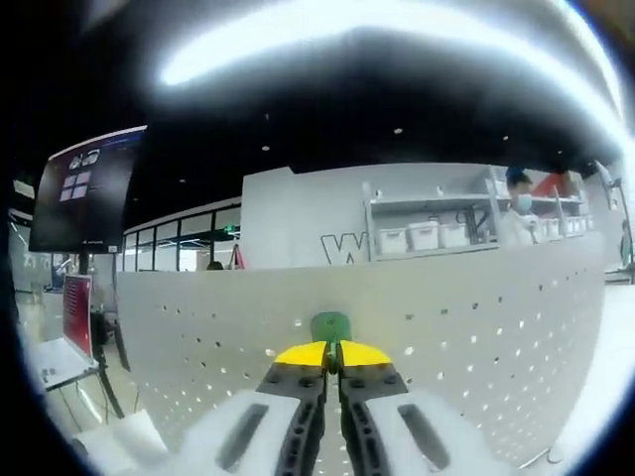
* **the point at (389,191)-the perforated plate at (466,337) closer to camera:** the perforated plate at (466,337)
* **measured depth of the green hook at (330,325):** 12.9 cm
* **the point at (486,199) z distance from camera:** 202.2 cm
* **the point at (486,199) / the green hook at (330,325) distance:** 276.9 cm
